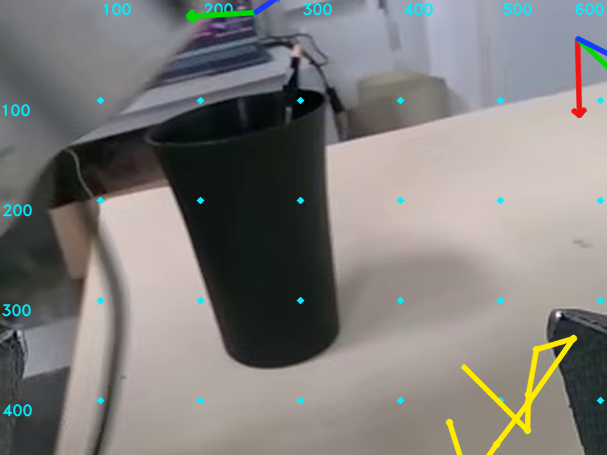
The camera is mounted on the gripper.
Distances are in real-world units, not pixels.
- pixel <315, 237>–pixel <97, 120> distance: 17.6 cm
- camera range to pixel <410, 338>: 35.9 cm
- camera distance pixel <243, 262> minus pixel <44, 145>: 15.1 cm
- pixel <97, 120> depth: 17.9 cm
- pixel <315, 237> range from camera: 34.3 cm
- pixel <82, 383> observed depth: 36.3 cm
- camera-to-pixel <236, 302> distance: 34.0 cm
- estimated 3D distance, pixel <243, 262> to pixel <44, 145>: 15.9 cm
